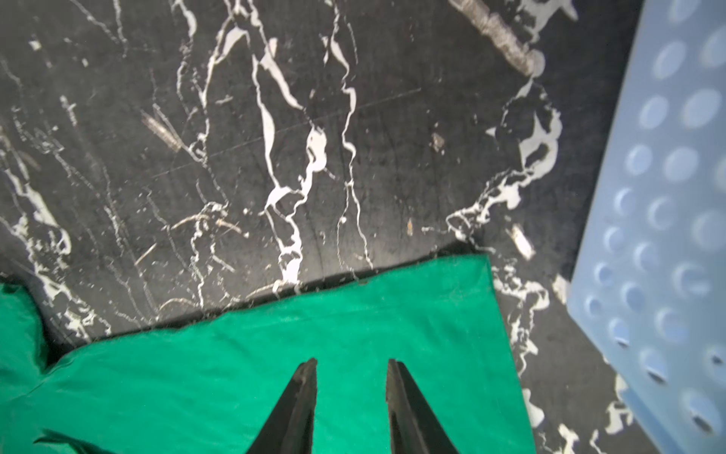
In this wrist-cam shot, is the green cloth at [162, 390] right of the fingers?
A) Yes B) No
B
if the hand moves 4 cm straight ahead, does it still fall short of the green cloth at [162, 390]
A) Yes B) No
A
